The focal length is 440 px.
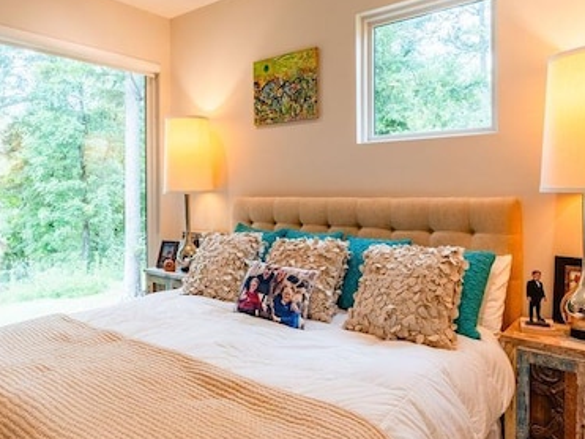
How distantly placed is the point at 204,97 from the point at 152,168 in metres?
0.75

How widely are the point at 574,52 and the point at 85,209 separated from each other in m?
3.05

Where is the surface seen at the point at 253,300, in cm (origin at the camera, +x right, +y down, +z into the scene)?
(-19, 38, 212)

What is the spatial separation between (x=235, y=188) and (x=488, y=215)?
5.97 feet

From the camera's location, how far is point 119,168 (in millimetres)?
3440

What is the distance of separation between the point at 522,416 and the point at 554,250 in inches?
28.8

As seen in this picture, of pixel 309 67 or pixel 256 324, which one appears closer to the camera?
pixel 256 324

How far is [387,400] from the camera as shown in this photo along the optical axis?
1309 mm

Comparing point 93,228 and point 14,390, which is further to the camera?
point 93,228

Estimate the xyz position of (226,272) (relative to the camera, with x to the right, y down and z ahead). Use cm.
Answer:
(-37, 29, 247)

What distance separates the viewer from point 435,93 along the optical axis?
246cm

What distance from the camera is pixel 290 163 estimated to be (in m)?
2.99

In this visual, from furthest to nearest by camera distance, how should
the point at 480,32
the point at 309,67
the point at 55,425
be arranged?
the point at 309,67
the point at 480,32
the point at 55,425

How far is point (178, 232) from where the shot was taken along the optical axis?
3749mm

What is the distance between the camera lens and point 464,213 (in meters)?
2.20

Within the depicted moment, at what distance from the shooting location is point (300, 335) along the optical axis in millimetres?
1869

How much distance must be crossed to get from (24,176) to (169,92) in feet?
4.44

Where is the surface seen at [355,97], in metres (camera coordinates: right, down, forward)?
(0.38, -0.75, 2.67)

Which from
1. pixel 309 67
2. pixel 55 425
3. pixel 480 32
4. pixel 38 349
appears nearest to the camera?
pixel 55 425

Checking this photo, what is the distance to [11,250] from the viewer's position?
2881mm

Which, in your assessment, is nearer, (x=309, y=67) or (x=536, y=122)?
(x=536, y=122)

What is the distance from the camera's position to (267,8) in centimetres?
302

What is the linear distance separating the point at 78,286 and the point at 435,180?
2590 mm
